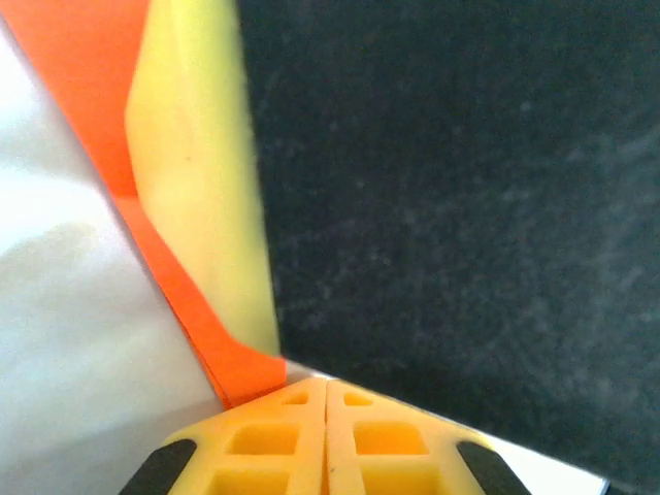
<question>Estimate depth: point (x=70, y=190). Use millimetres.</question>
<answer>~61 millimetres</answer>
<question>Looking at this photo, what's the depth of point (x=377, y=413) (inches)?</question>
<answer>~2.9 inches</answer>
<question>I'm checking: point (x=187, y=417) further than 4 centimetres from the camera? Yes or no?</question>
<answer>yes</answer>
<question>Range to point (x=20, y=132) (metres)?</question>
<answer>~0.056 metres</answer>
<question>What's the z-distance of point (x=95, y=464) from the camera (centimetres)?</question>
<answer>~6.6 centimetres</answer>
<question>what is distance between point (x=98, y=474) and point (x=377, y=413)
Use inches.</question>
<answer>~1.9 inches</answer>
